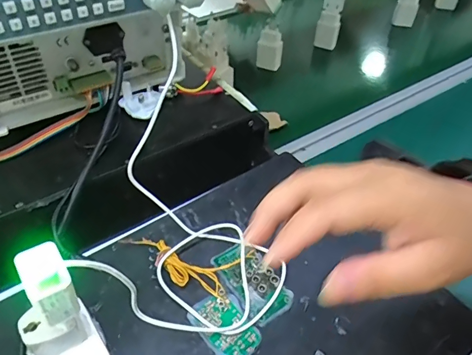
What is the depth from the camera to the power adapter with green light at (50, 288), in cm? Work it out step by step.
Edges: (33, 247), (62, 321)
True size across the view ≈ 5.5 cm
Size in the image = sqrt((62 - 33)^2 + (321 - 247)^2) = 79 px
Focal length ≈ 400 px
Depth = focal length * true size / size in the image = 400 * 5.5 / 79 = 27.8 cm
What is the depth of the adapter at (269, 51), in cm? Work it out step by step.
Edges: (268, 25), (263, 69)
True size across the view ≈ 7.7 cm
Size in the image = sqrt((268 - 263)^2 + (69 - 25)^2) = 44 px
Depth = focal length * true size / size in the image = 400 * 7.7 / 44 = 70.0 cm
